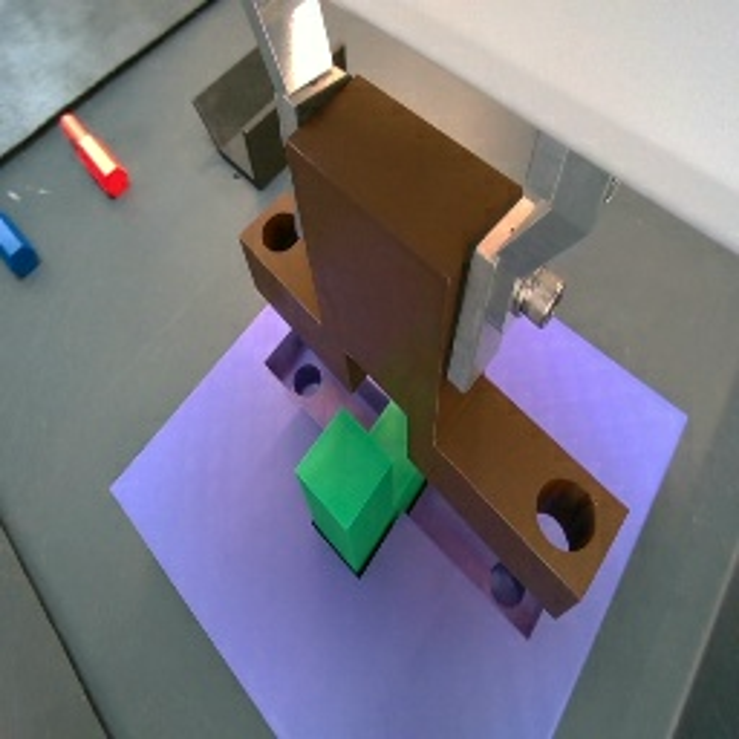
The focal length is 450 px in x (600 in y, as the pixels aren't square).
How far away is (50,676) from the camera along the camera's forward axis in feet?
0.828

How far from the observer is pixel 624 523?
22.9 cm

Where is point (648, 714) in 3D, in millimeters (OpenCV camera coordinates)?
(155, 138, 241)

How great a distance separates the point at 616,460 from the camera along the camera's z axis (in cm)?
24.2

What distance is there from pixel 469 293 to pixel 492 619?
5.68 inches

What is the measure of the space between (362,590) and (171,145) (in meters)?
0.388

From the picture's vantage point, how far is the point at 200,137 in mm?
451

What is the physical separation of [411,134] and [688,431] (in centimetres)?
27.7

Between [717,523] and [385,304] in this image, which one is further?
[717,523]

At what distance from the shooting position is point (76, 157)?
453 millimetres

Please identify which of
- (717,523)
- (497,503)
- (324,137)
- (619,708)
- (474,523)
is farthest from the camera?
(717,523)

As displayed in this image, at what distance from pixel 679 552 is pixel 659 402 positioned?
76 mm

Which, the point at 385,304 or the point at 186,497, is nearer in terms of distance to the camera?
the point at 385,304

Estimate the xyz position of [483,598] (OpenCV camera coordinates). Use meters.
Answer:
(0.060, 0.083, 0.219)

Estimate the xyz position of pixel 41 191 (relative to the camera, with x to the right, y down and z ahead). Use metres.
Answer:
(-0.310, -0.132, 0.435)

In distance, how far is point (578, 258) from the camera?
36.3 centimetres

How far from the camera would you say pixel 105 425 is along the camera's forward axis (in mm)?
331

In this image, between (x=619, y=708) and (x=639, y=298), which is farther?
(x=639, y=298)

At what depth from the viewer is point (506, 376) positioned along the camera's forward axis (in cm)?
26.6

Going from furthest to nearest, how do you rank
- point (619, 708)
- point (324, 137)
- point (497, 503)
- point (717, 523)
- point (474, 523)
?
point (717, 523)
point (619, 708)
point (474, 523)
point (497, 503)
point (324, 137)

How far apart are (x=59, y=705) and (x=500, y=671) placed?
0.771 ft

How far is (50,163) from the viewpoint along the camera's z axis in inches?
17.75

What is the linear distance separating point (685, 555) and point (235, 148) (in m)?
0.432
